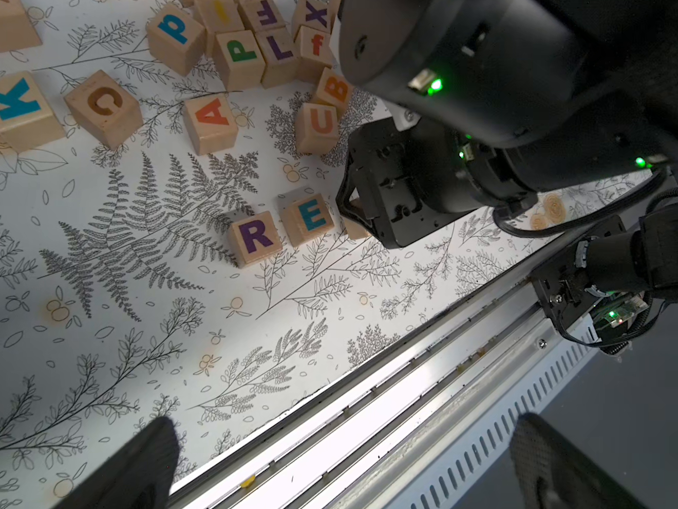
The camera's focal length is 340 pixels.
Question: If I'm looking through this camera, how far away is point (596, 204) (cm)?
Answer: Approximately 47.4 centimetres.

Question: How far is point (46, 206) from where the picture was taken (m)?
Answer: Approximately 0.224 metres.

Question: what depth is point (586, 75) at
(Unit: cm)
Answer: Approximately 8.4 centimetres.

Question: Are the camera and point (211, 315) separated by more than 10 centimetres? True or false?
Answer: True.

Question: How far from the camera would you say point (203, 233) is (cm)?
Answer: Approximately 26.0 centimetres.

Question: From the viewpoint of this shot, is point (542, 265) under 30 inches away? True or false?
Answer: True.

